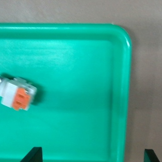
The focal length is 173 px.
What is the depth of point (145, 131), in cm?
29.4
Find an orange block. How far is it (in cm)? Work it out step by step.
Pixel: (11, 91)
Edge pixels: (3, 105), (15, 77)
Apparent span = √((15 - 3)² + (105 - 77)²) = 30 px
Actual span ≈ 4.3 cm
Depth = focal length · actual span / apparent span = 173 · 4.3 / 30 = 24.8 cm
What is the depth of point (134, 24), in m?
0.23
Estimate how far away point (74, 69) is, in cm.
25.6
